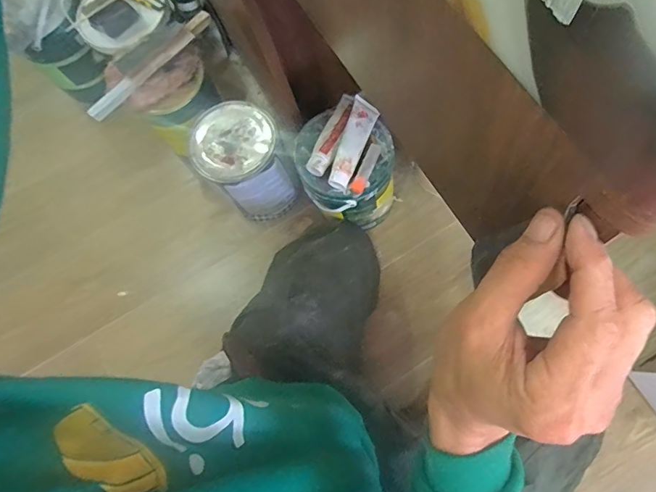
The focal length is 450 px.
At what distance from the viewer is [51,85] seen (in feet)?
3.58

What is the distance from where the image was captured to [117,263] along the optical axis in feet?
3.35

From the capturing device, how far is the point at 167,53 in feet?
2.77

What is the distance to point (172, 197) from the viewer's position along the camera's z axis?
1.06m

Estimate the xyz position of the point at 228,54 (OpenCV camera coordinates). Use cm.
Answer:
(-23.6, -46.7, 113.8)

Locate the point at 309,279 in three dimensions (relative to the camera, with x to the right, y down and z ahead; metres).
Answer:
(-0.027, 0.053, 0.721)

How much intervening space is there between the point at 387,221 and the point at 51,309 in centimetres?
70.5

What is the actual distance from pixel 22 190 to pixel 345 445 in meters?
1.02

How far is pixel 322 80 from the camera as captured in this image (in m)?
0.99

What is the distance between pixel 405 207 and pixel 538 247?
770 millimetres

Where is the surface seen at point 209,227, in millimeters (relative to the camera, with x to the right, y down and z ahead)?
(-250, -41, 1015)

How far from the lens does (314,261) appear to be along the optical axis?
748 millimetres

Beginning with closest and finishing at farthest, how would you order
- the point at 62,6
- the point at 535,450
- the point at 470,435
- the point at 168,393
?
the point at 470,435
the point at 168,393
the point at 535,450
the point at 62,6

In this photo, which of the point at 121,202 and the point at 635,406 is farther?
the point at 121,202

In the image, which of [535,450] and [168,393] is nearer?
[168,393]

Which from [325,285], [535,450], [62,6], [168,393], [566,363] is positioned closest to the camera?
[566,363]

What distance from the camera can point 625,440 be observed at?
74.4 centimetres

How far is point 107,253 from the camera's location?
1034 millimetres

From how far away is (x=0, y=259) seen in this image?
106.5 cm

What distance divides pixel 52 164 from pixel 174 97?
0.43 metres

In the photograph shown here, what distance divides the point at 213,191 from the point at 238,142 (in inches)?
9.18

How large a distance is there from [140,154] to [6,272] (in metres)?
0.36

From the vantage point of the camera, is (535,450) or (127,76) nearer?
(535,450)
